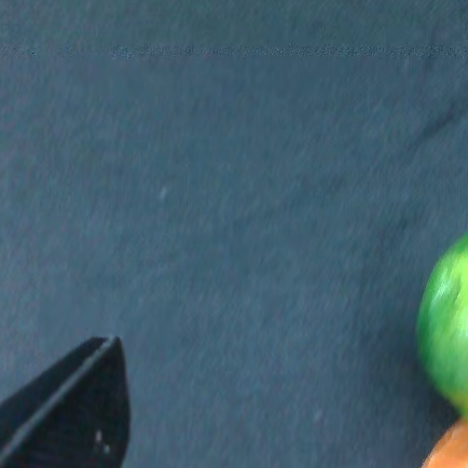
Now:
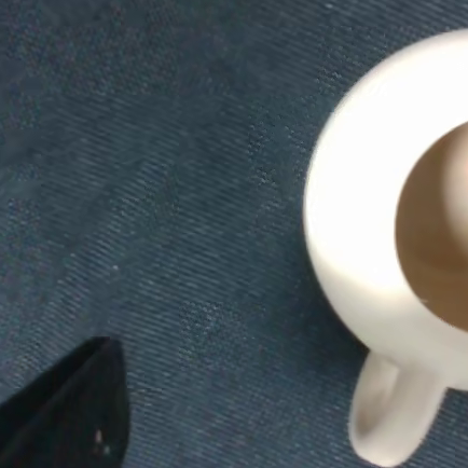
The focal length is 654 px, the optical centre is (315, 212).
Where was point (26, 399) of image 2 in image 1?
on the gripper
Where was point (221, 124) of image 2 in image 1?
out of view
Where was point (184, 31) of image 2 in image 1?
out of view
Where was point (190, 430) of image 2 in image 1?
out of view
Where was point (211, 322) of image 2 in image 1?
out of view
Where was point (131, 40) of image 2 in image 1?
out of view
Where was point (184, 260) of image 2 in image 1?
out of view
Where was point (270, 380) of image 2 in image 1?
out of view
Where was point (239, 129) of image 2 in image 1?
out of view
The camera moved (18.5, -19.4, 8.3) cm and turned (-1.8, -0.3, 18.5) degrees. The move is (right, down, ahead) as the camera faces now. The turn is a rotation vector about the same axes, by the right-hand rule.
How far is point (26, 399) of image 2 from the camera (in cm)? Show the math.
In image 1: it moves with the camera, so can't triangulate
Depth ~ 8.3 cm
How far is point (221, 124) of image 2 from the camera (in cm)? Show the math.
In image 1: out of view, so can't triangulate
Depth ~ 19.0 cm
